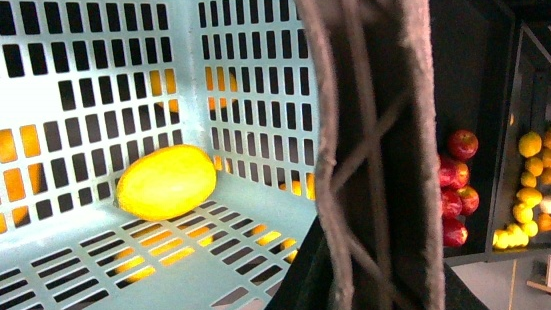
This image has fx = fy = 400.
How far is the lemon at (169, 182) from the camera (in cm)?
30.3
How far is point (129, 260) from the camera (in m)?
0.27
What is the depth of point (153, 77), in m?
0.32
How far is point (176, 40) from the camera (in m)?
0.33
